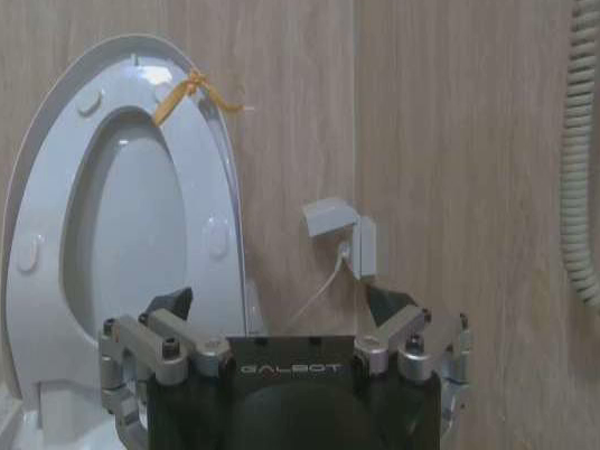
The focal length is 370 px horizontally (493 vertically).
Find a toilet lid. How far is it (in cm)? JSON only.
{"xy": [122, 217], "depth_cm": 62.7}
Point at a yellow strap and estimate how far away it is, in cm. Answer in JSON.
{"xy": [194, 81], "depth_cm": 60.4}
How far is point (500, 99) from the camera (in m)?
0.411
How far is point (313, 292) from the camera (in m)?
0.950
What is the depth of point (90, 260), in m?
0.610
